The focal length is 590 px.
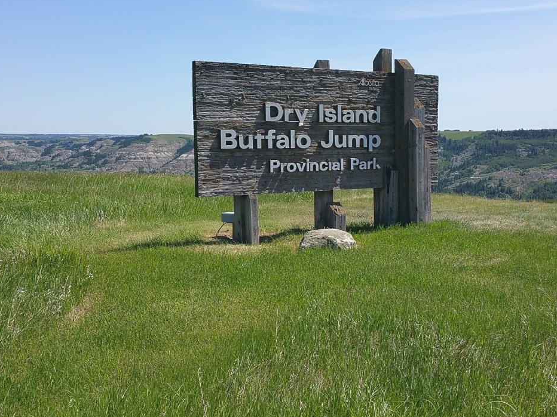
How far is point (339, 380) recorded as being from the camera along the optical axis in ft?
14.2

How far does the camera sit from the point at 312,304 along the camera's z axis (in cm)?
653

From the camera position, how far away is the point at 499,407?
13.2 feet

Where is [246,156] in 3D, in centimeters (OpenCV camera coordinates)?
(-62, -102, 1132)

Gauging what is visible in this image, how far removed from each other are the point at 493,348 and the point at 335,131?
786 centimetres

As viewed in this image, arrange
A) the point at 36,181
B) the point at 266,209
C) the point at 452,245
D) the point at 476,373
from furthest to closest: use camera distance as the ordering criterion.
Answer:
1. the point at 36,181
2. the point at 266,209
3. the point at 452,245
4. the point at 476,373

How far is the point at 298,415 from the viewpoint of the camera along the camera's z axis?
378 centimetres

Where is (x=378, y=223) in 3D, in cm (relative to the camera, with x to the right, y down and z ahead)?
(223, 33, 1320)

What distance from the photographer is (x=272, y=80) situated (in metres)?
11.5

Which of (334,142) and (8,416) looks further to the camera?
(334,142)

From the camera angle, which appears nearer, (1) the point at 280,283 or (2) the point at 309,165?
(1) the point at 280,283

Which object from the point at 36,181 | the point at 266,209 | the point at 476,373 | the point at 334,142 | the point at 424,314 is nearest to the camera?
the point at 476,373

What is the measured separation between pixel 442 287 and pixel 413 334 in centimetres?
205

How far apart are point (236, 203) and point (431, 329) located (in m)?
6.74

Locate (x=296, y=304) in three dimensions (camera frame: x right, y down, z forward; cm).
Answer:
(21, 110, 672)

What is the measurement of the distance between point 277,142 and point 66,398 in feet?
26.1

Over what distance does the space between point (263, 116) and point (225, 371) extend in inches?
293

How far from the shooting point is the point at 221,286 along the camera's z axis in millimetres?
7696

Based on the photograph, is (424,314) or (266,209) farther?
(266,209)

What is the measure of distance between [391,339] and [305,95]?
24.6 ft

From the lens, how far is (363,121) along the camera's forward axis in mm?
12637

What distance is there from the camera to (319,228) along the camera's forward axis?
40.8 feet

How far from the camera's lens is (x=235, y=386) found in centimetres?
426
